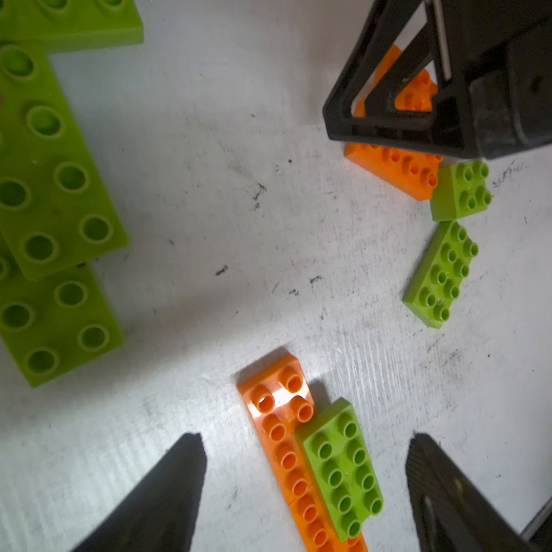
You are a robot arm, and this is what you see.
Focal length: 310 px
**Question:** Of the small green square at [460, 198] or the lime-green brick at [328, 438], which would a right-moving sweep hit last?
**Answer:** the small green square

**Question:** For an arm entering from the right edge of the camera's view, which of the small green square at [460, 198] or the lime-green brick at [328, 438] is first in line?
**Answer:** the small green square

